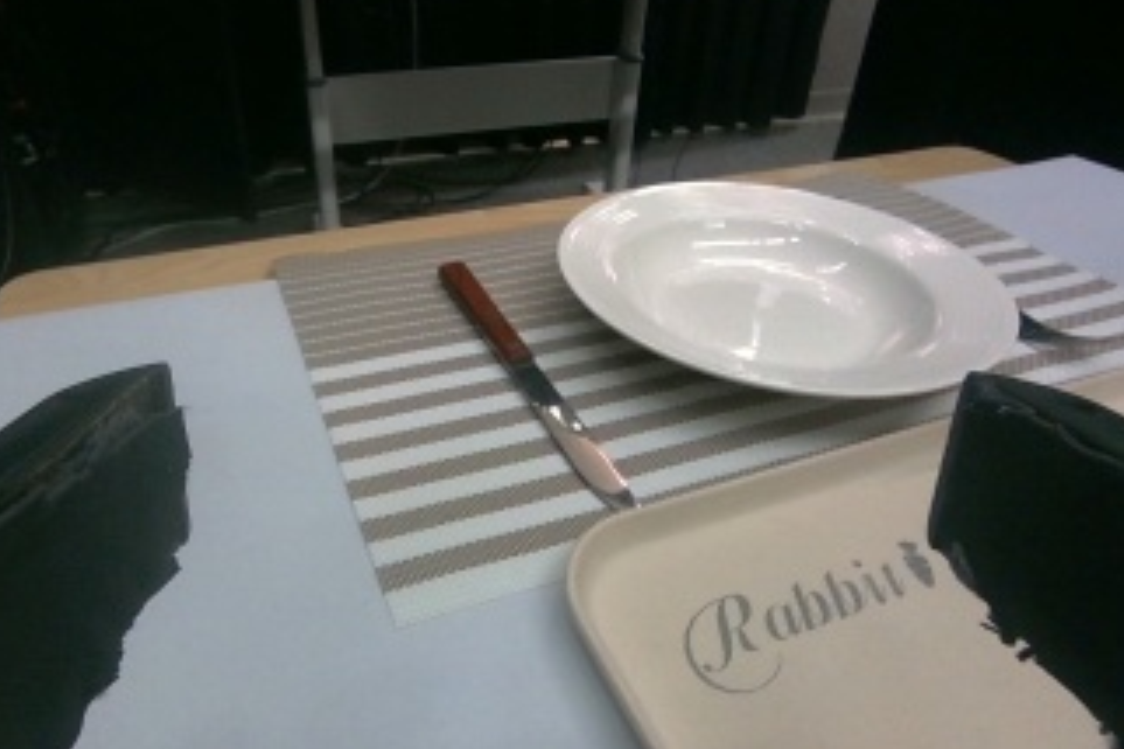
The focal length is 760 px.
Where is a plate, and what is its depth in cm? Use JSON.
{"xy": [786, 281], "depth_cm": 41.6}
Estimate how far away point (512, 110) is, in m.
1.847
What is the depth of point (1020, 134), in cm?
117.4
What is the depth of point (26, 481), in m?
0.067
